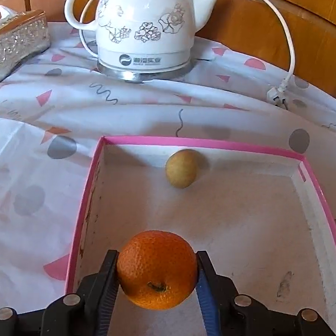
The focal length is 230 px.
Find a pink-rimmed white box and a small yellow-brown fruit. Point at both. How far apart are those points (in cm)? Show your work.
Pink-rimmed white box: at (322, 197), depth ≈ 15.8 cm
Small yellow-brown fruit: at (181, 168), depth ≈ 17.3 cm
Gap across the image ≈ 12.4 cm
Depth gap = 17.3 − 15.8 = 1.5 cm
Distance = √(gap across the image² + depth gap²) = √(12.4² + 1.5²) = 12.5 cm
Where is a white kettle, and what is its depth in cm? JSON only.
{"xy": [145, 17], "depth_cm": 22.0}
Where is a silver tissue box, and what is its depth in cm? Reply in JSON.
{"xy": [5, 47], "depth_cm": 28.0}
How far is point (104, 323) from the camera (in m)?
0.073
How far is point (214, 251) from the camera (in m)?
0.157
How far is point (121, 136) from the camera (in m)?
0.180
